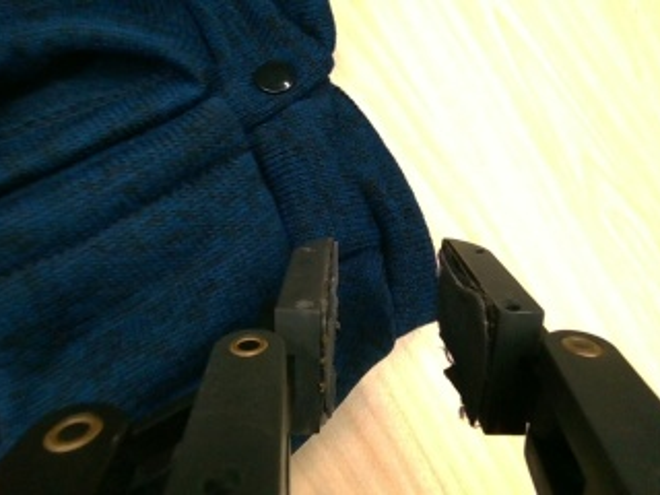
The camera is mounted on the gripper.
What's the depth to the surface at (11, 69)? Roughly is fine. Write numbers in words. Ten centimetres
From the surface at (477, 364), how far is the surface at (87, 27)? Roughly is fine. Write numbers in words. Eleven centimetres
Guess how far the surface at (584, 351) is from the lens. Roughly is fine. Write numbers in words. Seven centimetres
Does the surface at (477, 364) sit beyond the 4.8 centimetres mark from the camera? Reply YES or NO. YES
closer to camera: the surface at (87, 27) or the surface at (438, 351)? The surface at (87, 27)
